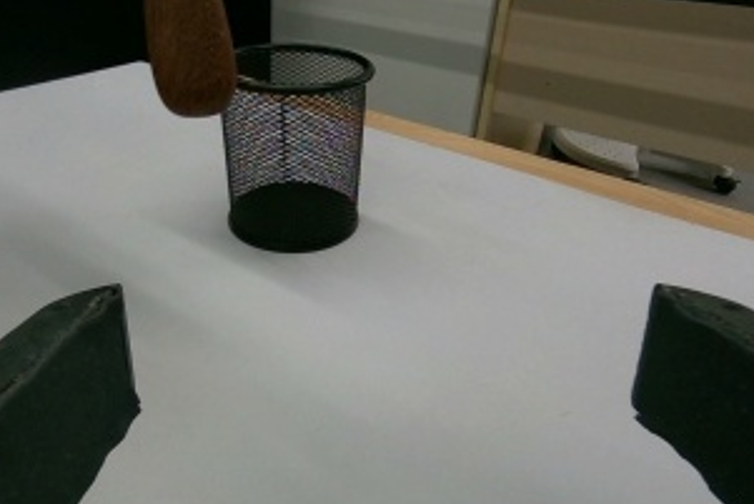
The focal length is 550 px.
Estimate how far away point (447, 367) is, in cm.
24.6
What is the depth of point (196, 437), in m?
0.209
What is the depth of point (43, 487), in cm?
6.6
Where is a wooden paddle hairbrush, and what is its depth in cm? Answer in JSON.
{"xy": [189, 38], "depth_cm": 17.7}
